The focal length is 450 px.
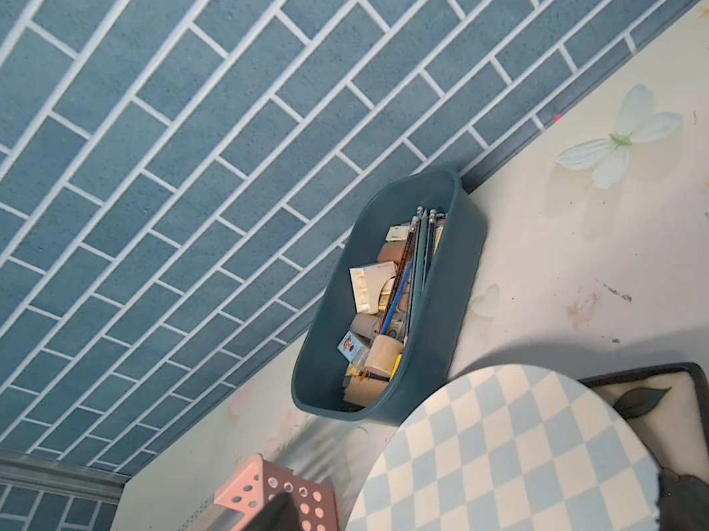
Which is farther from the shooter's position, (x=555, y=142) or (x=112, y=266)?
(x=112, y=266)

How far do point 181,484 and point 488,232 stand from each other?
57.0cm

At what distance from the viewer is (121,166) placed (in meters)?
0.545

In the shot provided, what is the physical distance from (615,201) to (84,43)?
0.484 meters

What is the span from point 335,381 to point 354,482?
9.8 cm

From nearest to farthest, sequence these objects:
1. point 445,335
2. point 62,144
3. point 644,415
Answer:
point 644,415 < point 445,335 < point 62,144

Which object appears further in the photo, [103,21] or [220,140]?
[220,140]

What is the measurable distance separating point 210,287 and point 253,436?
191mm

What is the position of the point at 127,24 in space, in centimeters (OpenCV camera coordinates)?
(-18.7, -19.7, 44.7)

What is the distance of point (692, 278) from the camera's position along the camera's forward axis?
0.860ft

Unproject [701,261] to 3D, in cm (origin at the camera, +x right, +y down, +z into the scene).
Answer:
(24.0, -0.2, 26.2)

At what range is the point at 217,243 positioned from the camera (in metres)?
0.613

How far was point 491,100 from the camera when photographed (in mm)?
467

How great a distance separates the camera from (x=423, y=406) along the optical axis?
0.356 m

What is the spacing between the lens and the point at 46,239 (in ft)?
1.987

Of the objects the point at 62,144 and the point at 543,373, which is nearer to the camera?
the point at 543,373

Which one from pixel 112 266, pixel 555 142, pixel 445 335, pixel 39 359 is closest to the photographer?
pixel 445 335

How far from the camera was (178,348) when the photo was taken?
0.732 m

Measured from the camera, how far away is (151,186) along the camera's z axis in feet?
1.835

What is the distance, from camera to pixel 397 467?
1.171 feet

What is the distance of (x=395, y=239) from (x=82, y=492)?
69.2 cm

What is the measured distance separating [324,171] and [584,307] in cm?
32.9

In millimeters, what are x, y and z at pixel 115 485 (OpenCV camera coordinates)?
(-385, 348, 900)
